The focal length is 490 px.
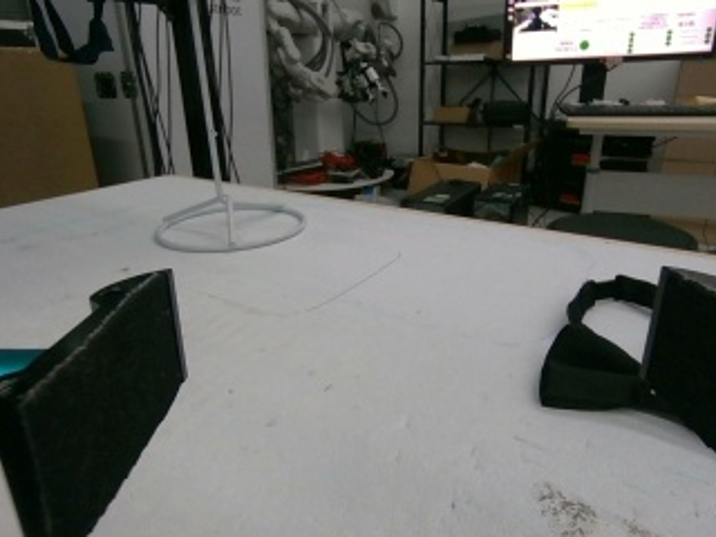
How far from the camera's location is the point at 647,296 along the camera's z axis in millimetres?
279

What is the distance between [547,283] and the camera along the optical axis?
32.2cm

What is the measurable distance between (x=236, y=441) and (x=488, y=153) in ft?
9.331

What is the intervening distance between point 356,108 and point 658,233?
2.693 m

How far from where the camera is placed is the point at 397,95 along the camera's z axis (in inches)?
129.27

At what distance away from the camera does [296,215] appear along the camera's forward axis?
48.5cm

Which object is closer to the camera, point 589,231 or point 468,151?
point 589,231

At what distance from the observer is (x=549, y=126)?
266.1 cm

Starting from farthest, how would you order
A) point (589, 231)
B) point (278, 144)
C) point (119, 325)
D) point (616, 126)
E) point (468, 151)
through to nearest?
point (468, 151)
point (278, 144)
point (616, 126)
point (589, 231)
point (119, 325)

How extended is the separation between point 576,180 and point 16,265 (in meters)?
2.725

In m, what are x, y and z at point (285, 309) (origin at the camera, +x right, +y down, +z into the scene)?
(-0.044, 0.025, 0.299)

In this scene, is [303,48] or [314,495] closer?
[314,495]

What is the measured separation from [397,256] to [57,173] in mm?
1703

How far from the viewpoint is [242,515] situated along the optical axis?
0.160m

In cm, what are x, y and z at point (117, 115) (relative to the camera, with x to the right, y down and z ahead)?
(-94.4, -60.2, 190.4)

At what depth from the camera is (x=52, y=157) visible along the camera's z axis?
1.643 metres

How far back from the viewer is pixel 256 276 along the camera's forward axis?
348mm
